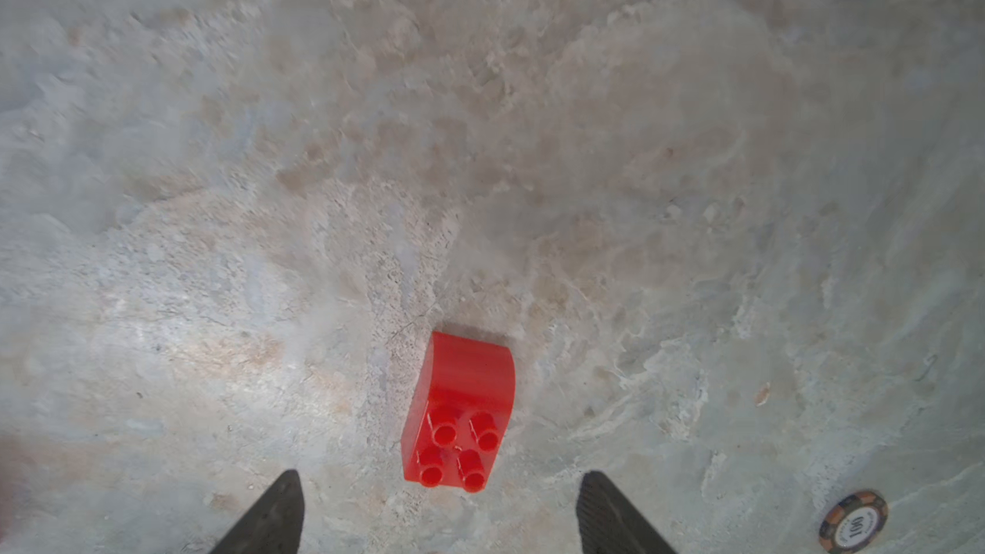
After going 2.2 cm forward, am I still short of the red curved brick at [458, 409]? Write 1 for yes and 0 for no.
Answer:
1
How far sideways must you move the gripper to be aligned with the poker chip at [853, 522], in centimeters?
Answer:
It's 23.4 cm to the right.
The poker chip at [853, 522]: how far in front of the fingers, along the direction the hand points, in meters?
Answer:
I'd say 0.077 m.
